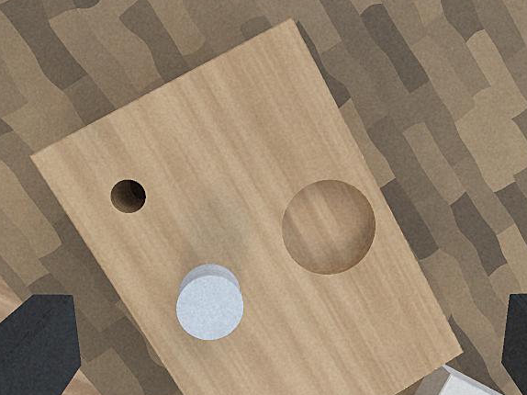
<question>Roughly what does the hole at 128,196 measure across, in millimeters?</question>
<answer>11</answer>
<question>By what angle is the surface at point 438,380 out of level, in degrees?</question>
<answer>90</answer>
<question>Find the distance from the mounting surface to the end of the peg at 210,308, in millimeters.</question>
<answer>17</answer>
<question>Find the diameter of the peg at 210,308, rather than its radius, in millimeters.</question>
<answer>20</answer>
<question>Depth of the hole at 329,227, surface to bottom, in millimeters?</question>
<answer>7</answer>
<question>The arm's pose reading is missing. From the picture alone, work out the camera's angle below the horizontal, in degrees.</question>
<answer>82</answer>
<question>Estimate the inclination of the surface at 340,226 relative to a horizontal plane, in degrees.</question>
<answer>0</answer>
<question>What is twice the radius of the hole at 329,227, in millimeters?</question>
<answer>33</answer>
